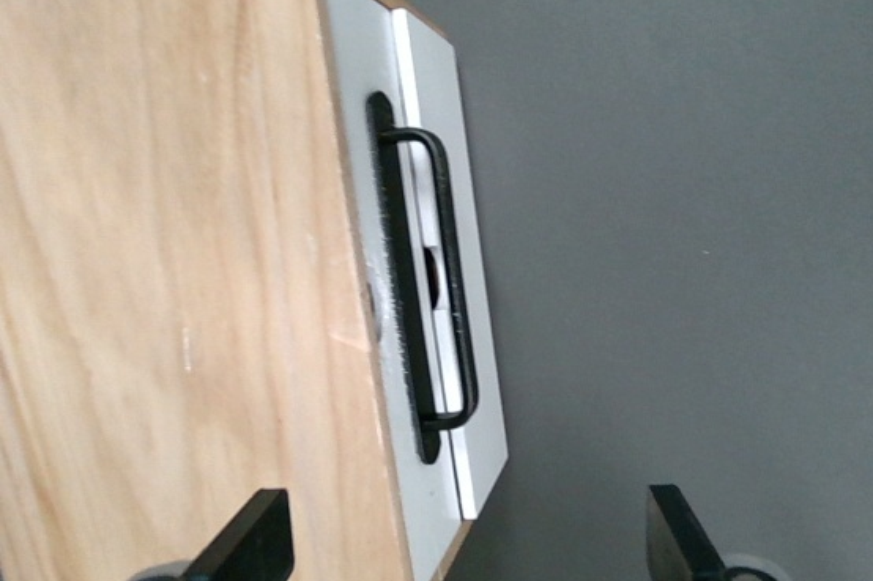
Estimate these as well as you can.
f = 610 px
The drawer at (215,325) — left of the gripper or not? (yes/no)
yes
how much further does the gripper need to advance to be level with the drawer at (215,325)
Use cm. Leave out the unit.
14.2
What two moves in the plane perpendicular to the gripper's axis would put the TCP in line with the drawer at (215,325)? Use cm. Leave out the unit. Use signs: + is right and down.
(-13.6, -3.6)
